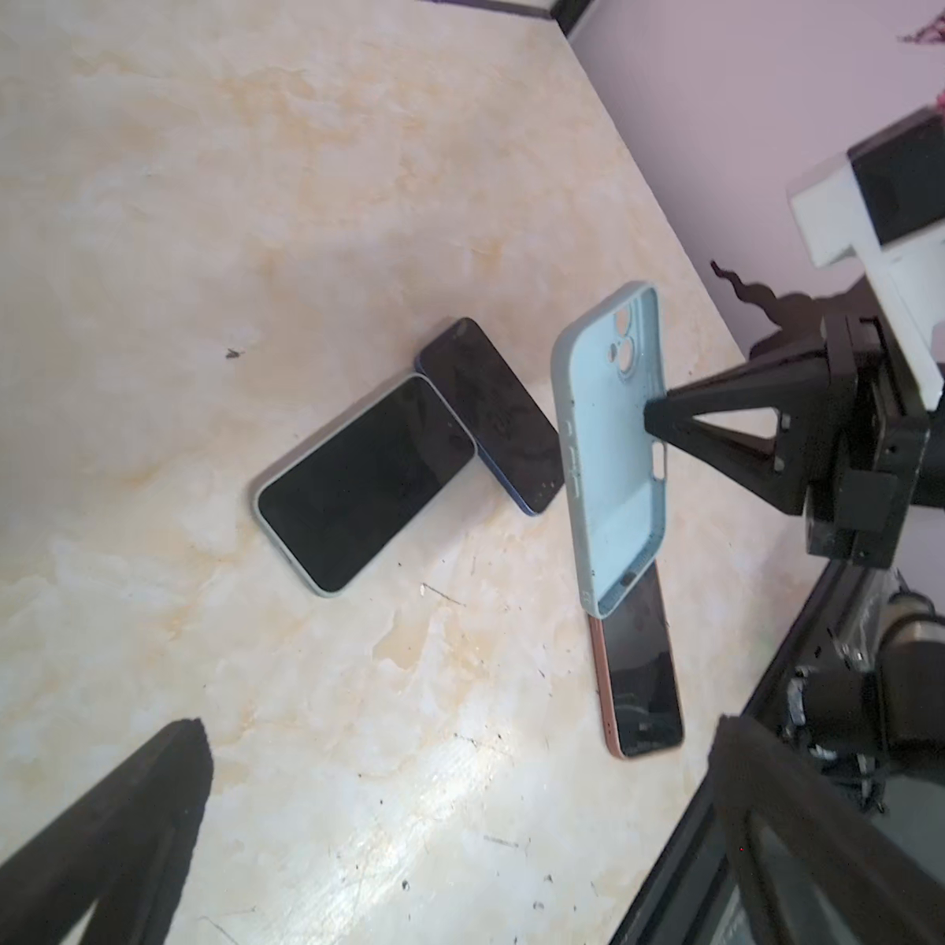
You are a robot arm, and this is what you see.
hand lateral shift for the bare phone at (630, 638): 135 mm right
end effector lateral offset to the light blue phone case at (609, 359): 70 mm right
the bare phone at (630, 638) forward offset from fingertips along the gripper's axis: 238 mm
